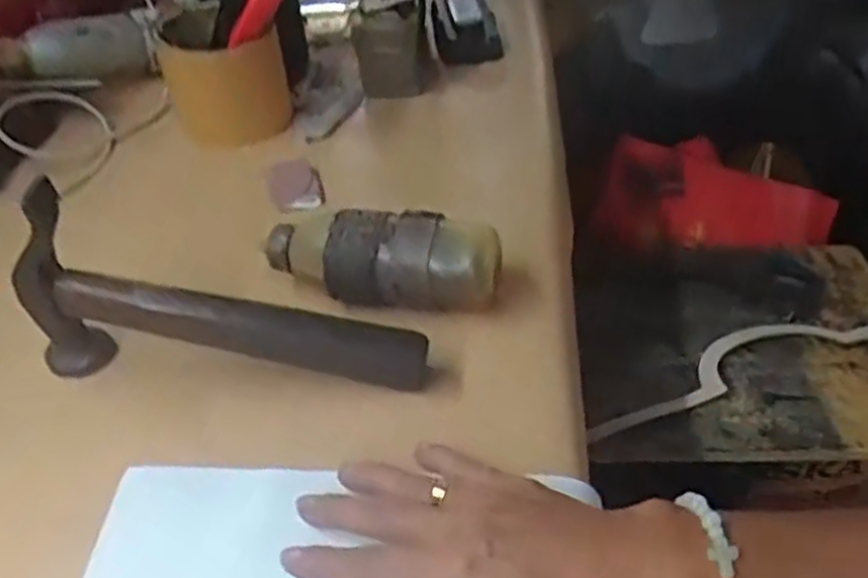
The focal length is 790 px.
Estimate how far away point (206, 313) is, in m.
0.363
